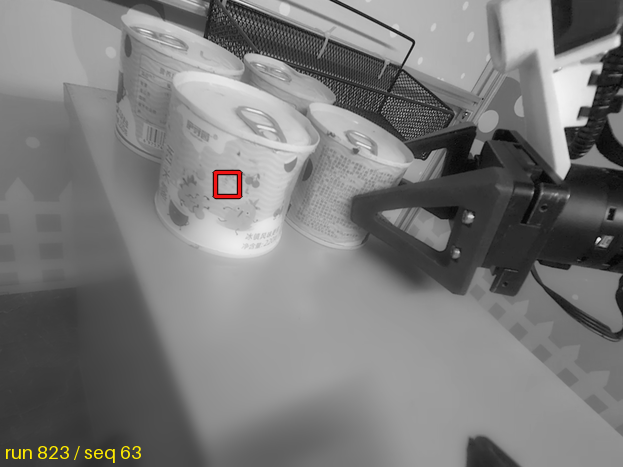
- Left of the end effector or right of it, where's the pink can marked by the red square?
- left
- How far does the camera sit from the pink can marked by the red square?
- approximately 15.2 cm
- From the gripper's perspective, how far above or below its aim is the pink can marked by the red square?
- 5.0 cm up
